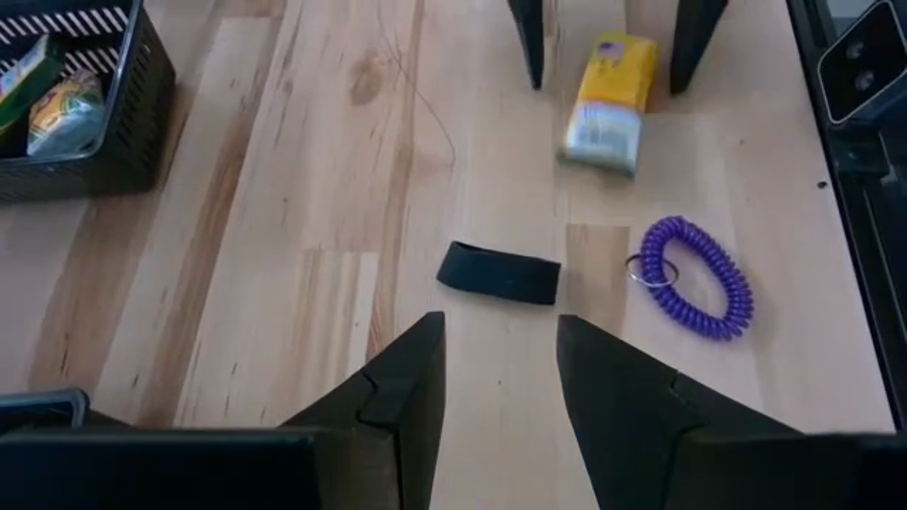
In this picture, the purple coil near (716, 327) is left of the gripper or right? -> right
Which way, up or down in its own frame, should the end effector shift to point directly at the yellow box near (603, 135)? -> up
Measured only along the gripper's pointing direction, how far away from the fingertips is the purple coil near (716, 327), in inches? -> 3.2in
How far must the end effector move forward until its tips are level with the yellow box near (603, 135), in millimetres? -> 143mm
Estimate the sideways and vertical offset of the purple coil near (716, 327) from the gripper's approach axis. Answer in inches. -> right 4.1in / down 1.7in
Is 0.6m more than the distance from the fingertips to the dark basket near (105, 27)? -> yes
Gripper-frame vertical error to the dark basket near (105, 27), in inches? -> up 3.6in
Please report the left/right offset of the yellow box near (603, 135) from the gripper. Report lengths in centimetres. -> right 6.4cm
